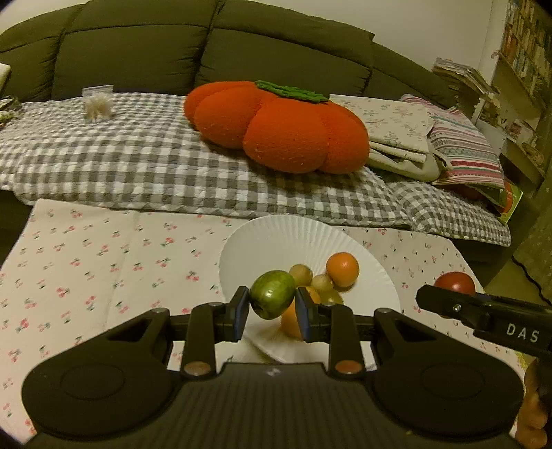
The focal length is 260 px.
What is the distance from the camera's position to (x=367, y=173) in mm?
530

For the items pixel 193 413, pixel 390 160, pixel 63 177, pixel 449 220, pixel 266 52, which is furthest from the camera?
pixel 266 52

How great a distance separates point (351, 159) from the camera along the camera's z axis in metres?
0.402

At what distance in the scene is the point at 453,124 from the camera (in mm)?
600

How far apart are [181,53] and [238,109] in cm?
54.1

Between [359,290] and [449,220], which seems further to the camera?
[449,220]

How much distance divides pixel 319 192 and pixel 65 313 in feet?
1.316

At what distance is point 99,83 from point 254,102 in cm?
66.1

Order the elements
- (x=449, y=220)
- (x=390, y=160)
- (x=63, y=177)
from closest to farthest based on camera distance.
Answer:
(x=63, y=177) < (x=449, y=220) < (x=390, y=160)

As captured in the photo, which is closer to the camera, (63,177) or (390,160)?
(63,177)

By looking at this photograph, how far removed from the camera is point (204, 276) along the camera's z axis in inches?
11.04

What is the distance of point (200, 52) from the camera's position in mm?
674

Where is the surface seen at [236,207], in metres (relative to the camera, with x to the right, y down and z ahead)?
(-0.051, -0.035, 0.364)

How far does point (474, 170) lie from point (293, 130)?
0.573 m

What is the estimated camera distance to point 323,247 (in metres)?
0.334

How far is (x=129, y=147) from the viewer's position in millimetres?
337

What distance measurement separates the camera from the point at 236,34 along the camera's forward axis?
0.665m

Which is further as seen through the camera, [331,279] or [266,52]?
[266,52]

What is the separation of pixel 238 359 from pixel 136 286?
134mm

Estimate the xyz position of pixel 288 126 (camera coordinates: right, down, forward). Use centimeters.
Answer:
(2.3, -15.2, 34.9)

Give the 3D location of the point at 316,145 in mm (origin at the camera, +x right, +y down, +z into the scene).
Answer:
(65, -128, 363)

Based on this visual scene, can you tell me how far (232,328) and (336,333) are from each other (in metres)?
0.045

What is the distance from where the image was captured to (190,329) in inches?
3.25
